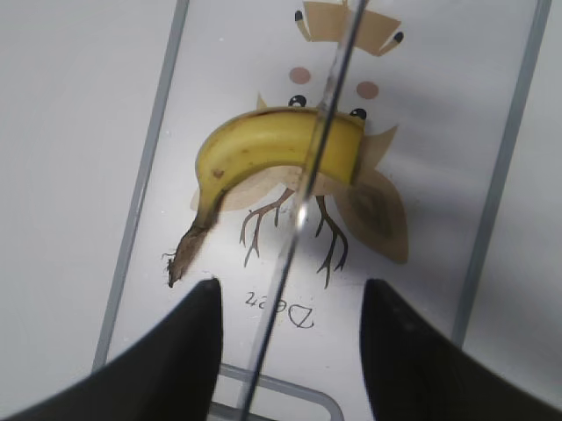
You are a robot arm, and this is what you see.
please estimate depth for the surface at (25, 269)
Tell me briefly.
Its depth is about 29.6 centimeters.

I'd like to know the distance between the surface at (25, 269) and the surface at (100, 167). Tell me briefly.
I'd say 8.8 centimeters.

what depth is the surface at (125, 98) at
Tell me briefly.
Roughly 28.4 centimeters from the viewpoint.

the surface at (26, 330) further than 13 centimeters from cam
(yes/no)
Yes

